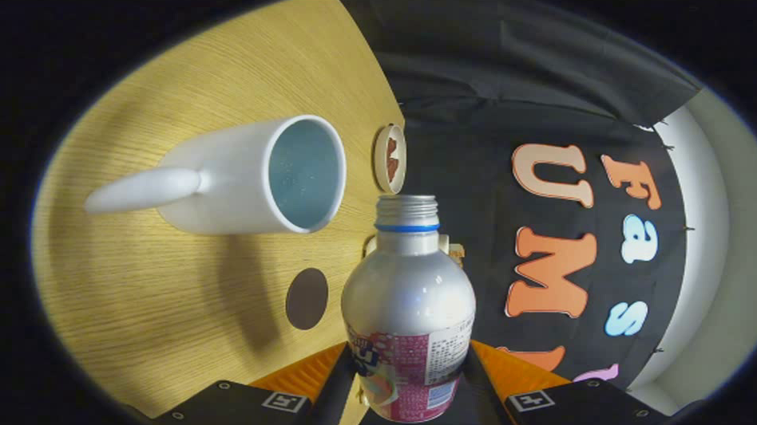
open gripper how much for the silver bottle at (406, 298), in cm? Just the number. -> 6.4
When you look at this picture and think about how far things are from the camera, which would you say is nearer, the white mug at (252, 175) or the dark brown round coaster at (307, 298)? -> white mug
